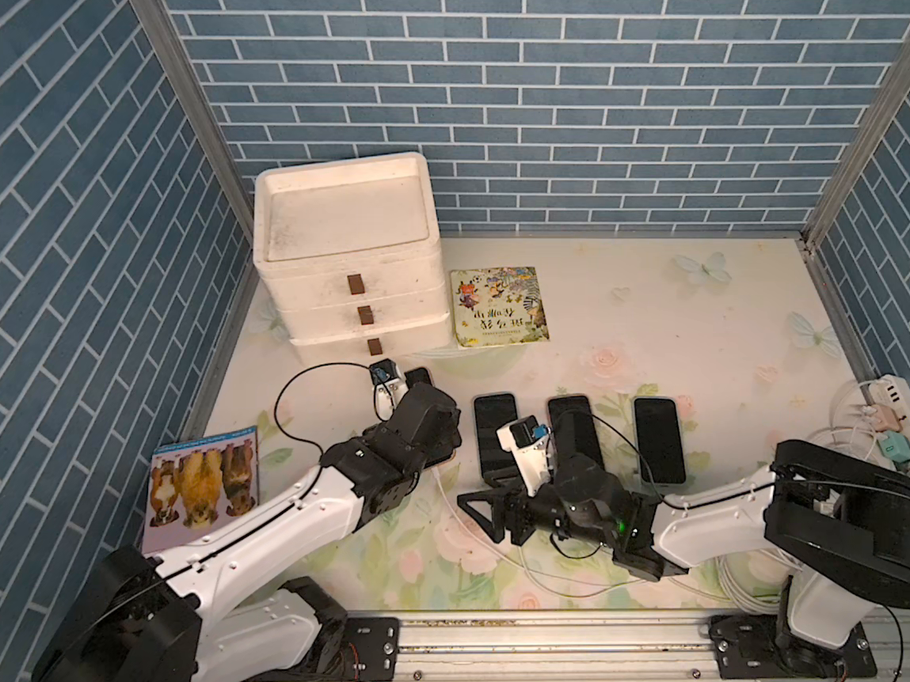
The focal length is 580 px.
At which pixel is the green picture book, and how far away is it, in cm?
(499, 305), 111.4 cm
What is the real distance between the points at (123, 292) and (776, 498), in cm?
87.4
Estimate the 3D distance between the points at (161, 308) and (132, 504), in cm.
29.6
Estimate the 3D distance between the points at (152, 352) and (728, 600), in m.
0.92
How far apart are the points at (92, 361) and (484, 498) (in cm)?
55.5
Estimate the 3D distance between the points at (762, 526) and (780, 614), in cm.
28.4
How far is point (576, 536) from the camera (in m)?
0.71
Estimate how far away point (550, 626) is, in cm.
78.4
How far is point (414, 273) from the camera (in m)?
0.89
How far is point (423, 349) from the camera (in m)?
1.02
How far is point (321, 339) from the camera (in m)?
0.97
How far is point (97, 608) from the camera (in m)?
0.42
